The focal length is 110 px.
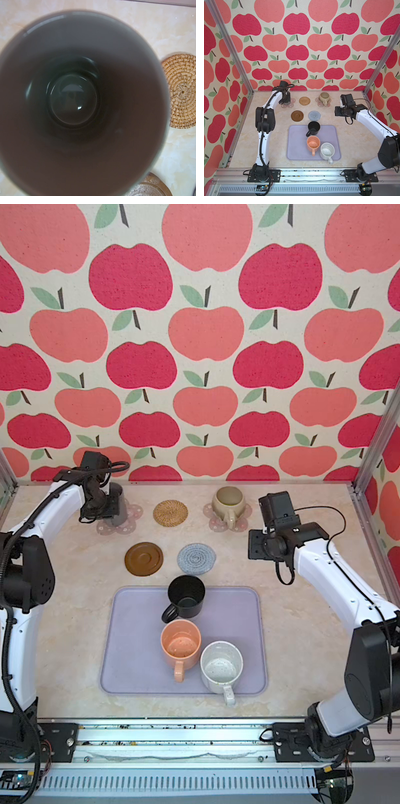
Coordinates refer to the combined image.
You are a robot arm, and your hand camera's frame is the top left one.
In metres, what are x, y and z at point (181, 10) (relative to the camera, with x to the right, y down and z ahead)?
(0.129, -0.130, 0.197)

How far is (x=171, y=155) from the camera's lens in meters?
0.202

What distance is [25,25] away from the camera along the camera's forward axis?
0.140 metres

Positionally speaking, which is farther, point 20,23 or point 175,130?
point 175,130

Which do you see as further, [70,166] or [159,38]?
[159,38]

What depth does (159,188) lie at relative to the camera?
0.186 m

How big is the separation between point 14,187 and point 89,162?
148 mm

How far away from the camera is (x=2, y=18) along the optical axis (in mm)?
132

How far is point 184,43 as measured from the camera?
7.88 inches

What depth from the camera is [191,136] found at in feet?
0.686

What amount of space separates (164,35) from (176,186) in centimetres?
22.9

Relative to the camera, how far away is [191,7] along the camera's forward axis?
20.1 cm

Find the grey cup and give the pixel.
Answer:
(74, 101)

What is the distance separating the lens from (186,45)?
0.201m

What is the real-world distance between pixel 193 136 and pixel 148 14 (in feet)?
0.644

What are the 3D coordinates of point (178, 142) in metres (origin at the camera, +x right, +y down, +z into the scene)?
(0.127, 0.067, 0.204)

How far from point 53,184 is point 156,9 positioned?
24.5 centimetres
